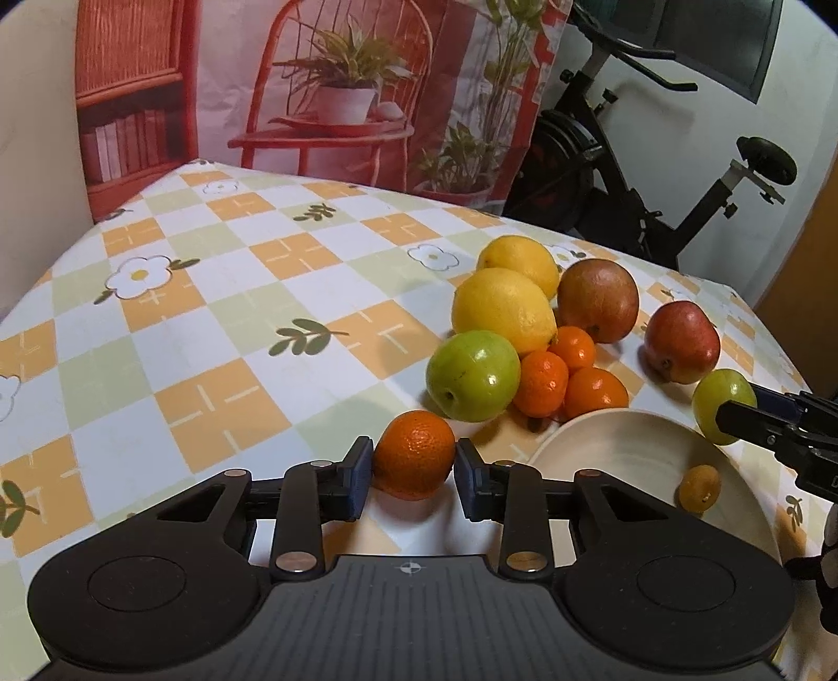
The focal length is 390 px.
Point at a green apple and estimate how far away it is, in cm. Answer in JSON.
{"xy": [472, 374], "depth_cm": 18.2}
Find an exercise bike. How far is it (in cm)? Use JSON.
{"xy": [554, 192], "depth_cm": 123.3}
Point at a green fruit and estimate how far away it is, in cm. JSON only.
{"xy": [720, 386], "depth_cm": 18.0}
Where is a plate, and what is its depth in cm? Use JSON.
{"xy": [647, 450], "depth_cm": 19.8}
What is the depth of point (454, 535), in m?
0.160
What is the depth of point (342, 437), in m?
0.186
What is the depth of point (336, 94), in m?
0.661
